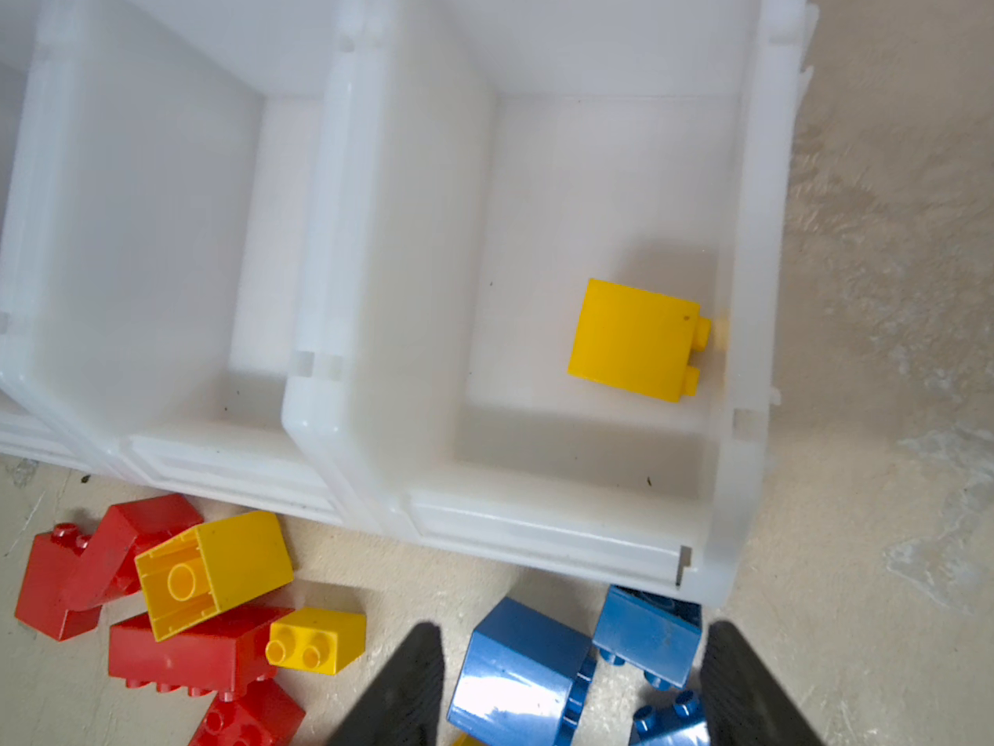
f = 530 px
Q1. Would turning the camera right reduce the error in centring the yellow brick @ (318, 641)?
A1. no

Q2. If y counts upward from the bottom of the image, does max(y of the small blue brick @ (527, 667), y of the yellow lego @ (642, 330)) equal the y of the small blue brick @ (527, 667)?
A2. no

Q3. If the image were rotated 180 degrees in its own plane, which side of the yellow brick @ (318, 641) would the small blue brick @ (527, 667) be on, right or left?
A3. left

